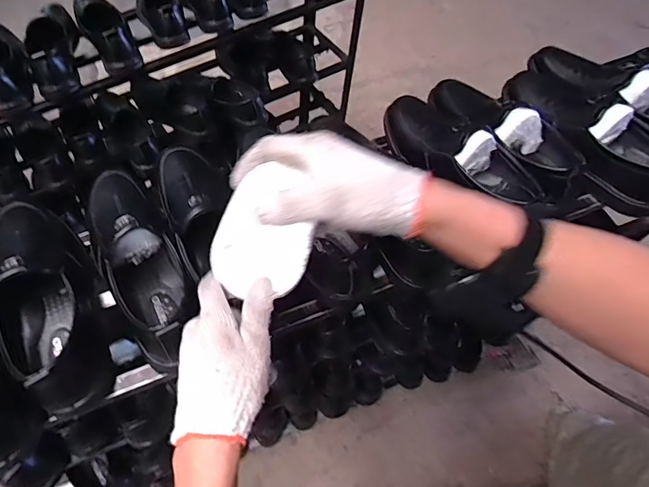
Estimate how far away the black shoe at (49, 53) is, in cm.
96.3
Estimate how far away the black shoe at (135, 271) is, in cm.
54.6
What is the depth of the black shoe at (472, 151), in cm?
61.7
